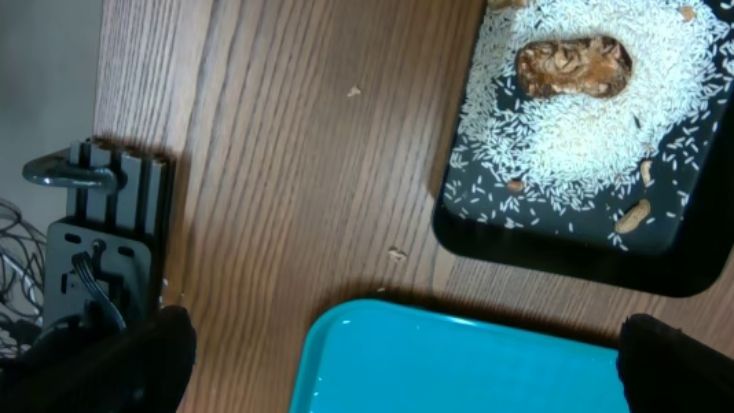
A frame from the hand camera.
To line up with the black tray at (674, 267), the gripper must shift right.
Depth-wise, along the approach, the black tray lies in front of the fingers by 176 mm.
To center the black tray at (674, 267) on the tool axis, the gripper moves 184 mm to the right and 121 mm down.
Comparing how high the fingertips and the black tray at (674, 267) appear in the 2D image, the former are lower.
